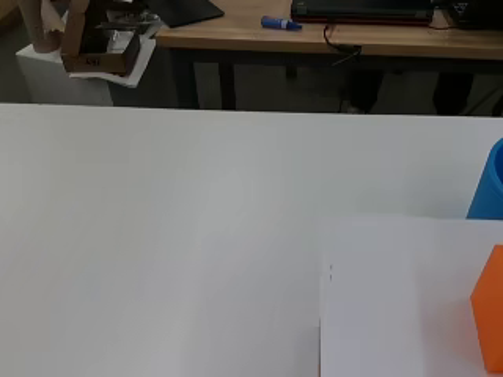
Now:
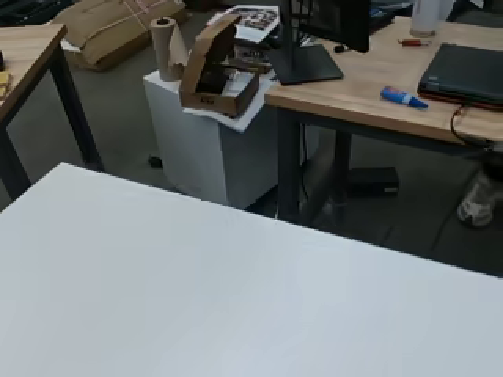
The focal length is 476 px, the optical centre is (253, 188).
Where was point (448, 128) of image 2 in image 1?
[324, 40]
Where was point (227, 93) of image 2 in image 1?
[112, 51]
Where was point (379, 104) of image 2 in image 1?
[262, 31]
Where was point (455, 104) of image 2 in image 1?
[322, 24]
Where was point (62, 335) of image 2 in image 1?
[43, 221]
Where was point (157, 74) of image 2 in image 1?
[32, 48]
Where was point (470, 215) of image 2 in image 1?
hidden
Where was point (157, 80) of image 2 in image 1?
[33, 54]
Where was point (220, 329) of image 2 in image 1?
[188, 187]
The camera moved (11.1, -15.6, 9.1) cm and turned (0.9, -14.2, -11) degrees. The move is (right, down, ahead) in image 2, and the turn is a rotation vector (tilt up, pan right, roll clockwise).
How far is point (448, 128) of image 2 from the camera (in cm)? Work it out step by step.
Same point in image 1: (324, 40)
Lens distortion: small
Without the rotation = (324, 40) rotated by (-0.9, 14.2, 11) degrees = (480, 66)
Parallax in y = 66 − 128 = -62 px
Pixels from centre = 66 − 188 = -122 px
Depth = (focal length × move down − pixels from centre × move ahead) / parallax = (476 × (-15.6) − (-122) × 9.1) / (-62) = (-7425.6 − (-1110.2)) / (-62) = -6315.4 / (-62) = 101.9 cm
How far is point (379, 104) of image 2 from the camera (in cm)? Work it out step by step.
Same point in image 1: (262, 31)
Lens distortion: small
Without the rotation = (262, 31) rotated by (-0.9, 14.2, 11) degrees = (413, 49)
Parallax in y = 49 − 104 = -55 px
Pixels from centre = 49 − 188 = -139 px
Depth = (focal length × move down − pixels from centre × move ahead) / parallax = (476 × (-15.6) − (-139) × 9.1) / (-55) = (-7425.6 − (-1264.9)) / (-55) = -6160.7 / (-55) = 112.0 cm
